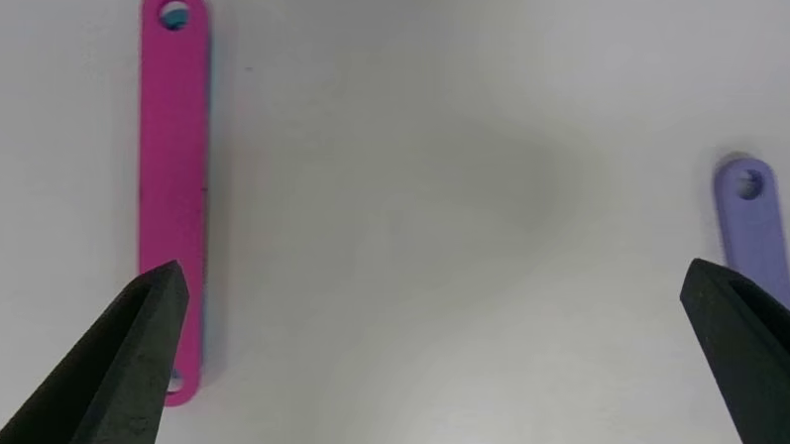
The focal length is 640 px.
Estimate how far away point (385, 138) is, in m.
0.211
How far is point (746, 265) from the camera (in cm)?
21.2
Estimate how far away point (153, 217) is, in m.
0.206
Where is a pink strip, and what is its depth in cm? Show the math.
Location: (175, 49)
Opposite edges: (138, 193), (205, 194)
Apparent span = √((205 − 138)² + (194 − 193)²) = 67 px
Real span ≈ 2.1 cm
Depth = focal length × real span ÷ apparent span = 640 × 2.1 ÷ 67 = 20.1 cm
